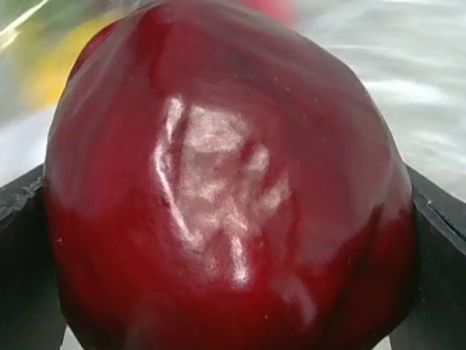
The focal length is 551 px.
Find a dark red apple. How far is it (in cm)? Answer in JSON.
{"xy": [225, 209], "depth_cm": 8.2}
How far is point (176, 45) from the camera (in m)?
0.094
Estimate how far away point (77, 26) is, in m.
0.412
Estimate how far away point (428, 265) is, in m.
0.096
